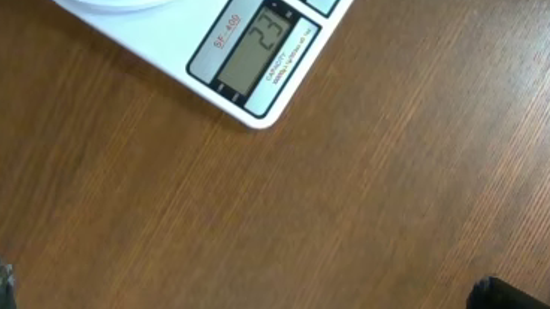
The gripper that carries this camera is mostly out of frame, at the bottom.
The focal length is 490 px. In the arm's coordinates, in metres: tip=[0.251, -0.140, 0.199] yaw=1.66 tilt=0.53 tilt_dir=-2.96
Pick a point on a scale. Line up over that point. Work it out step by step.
Scale: at (224, 6)
Going straight down, the gripper lands at: (262, 204)
Error right in the picture ≈ -0.024 m
Error up in the picture ≈ 0.119 m
Picture right, in the arm's axes = (cos(yaw), sin(yaw)) = (cos(1.66), sin(1.66)) = (-0.089, 0.996)
Picture up, in the arm's axes = (-sin(yaw), cos(yaw)) = (-0.996, -0.089)
Move = error right × picture right + error up × picture up = -0.024 × (-0.089, 0.996) + 0.119 × (-0.996, -0.089) = (-0.116, -0.034) m
New position = tip + move = (0.251, -0.140) + (-0.116, -0.034) = (0.135, -0.174) m
Distance to move = √((-0.116)² + (-0.034)²) = 0.121 m
Lined up before moving (within 0.02 m)? 0.121 ≥ 0.02, so no
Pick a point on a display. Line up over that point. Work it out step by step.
Display: at (268, 30)
Going straight down, the gripper lands at: (262, 204)
Error right in the picture ≈ 0.002 m
Error up in the picture ≈ 0.105 m
Picture right, in the arm's axes = (cos(yaw), sin(yaw)) = (cos(1.66), sin(1.66)) = (-0.089, 0.996)
Picture up, in the arm's axes = (-sin(yaw), cos(yaw)) = (-0.996, -0.089)
Move = error right × picture right + error up × picture up = 0.002 × (-0.089, 0.996) + 0.105 × (-0.996, -0.089) = (-0.105, -0.007) m
New position = tip + move = (0.251, -0.140) + (-0.105, -0.007) = (0.146, -0.147) m
Distance to move = √((-0.105)² + (-0.007)²) = 0.105 m
Lined up before moving (within 0.02 m)? 0.105 ≥ 0.02, so no
